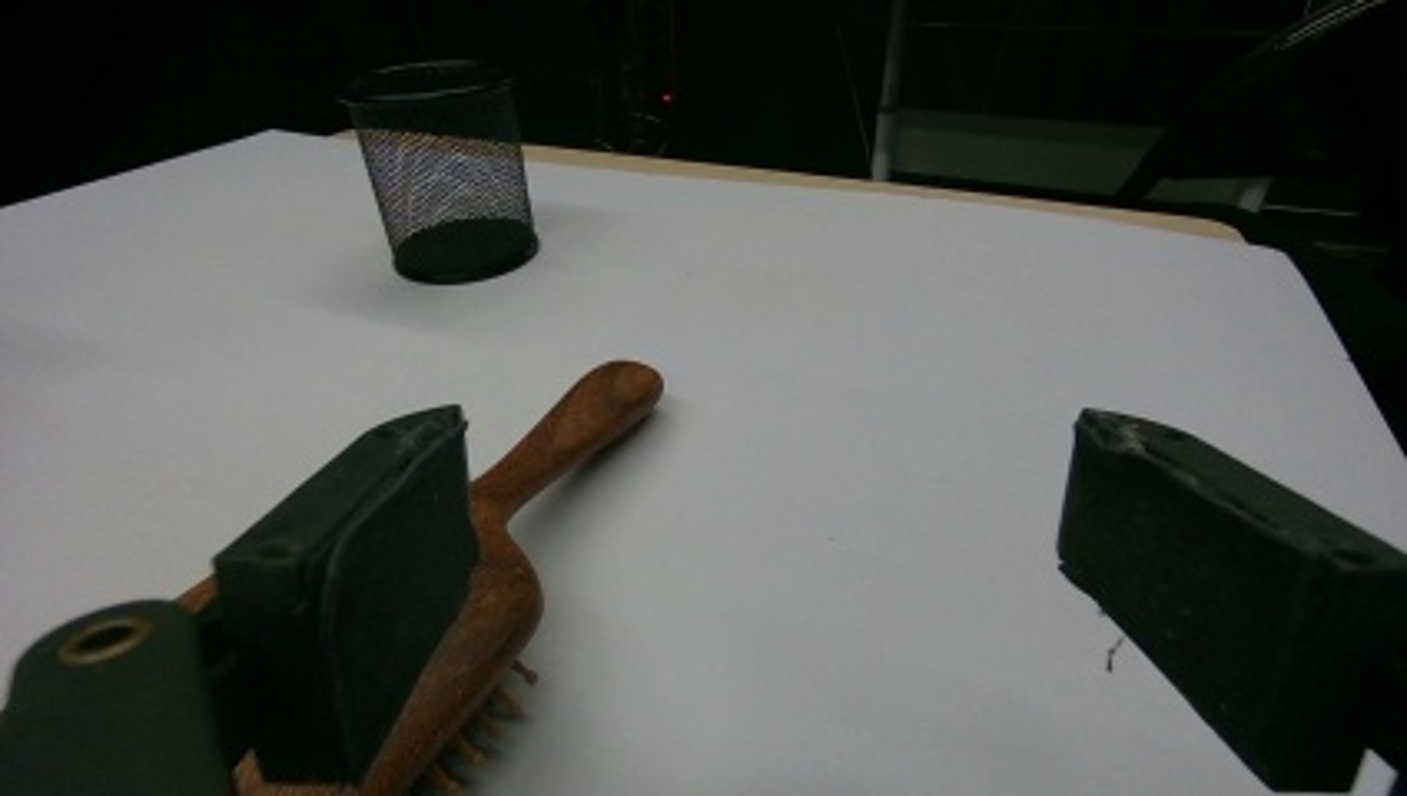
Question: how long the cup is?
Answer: 12.2cm.

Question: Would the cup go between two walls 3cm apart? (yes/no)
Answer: No.

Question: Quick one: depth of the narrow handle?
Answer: 25.7cm.

